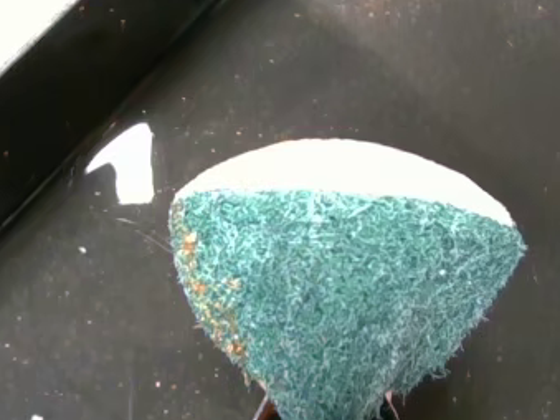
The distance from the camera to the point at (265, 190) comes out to 6.9 centimetres.
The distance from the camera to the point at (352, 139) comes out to 14.8 centimetres.
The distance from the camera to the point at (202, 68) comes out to 14.7 centimetres.
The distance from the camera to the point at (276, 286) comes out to 6.9 centimetres.
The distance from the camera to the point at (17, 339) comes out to 13.9 centimetres.
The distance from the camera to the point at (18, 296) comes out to 14.0 centimetres.
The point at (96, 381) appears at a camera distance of 13.9 centimetres.
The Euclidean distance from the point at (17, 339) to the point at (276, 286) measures 9.8 centimetres.
